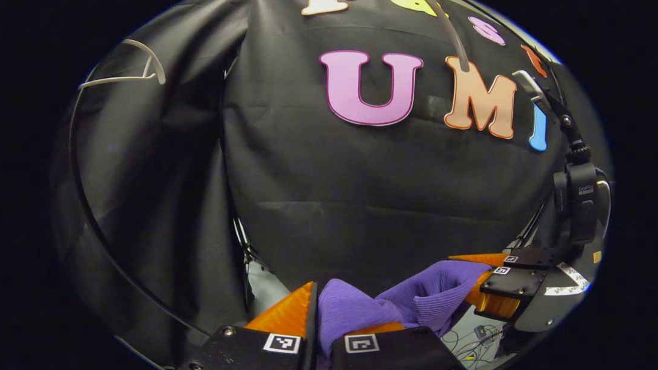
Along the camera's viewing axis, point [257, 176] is 58 centimetres out.
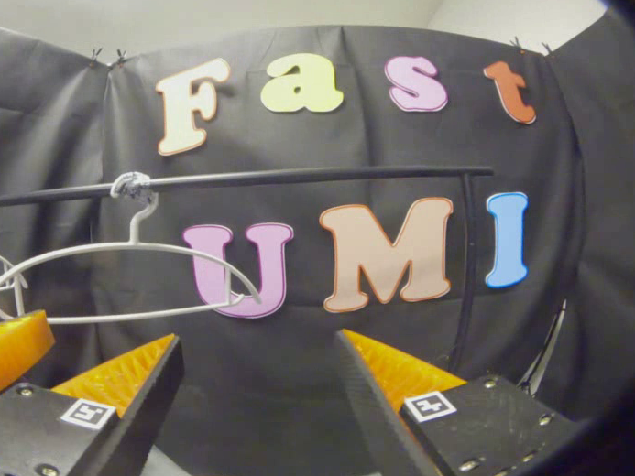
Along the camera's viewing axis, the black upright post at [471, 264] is 41 centimetres out.
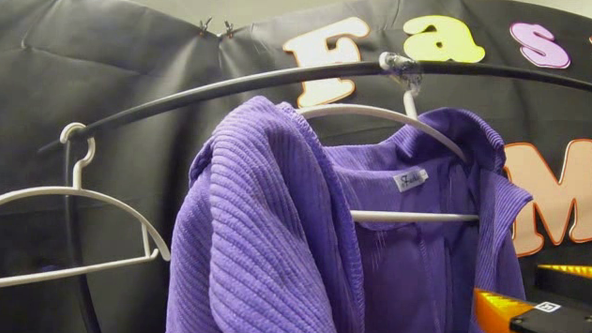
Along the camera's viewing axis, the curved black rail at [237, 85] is 27 centimetres out.
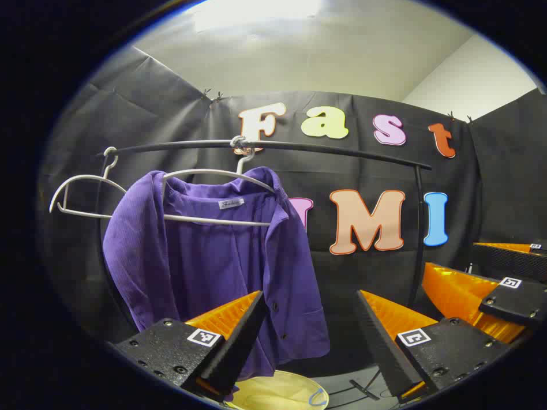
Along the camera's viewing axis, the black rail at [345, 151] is 33 centimetres out.
